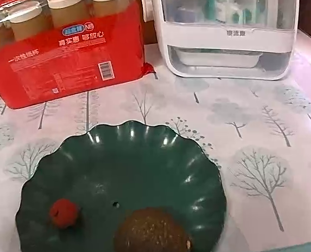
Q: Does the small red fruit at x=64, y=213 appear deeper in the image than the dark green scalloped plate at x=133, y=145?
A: no
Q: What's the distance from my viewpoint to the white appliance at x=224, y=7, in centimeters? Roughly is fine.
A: about 40 cm
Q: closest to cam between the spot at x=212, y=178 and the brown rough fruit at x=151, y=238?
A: the brown rough fruit at x=151, y=238
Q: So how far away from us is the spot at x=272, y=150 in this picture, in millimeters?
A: about 354 mm
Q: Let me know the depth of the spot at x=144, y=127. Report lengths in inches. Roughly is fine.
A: about 14 in
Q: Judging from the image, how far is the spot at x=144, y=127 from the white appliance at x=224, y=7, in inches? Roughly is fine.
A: about 10 in
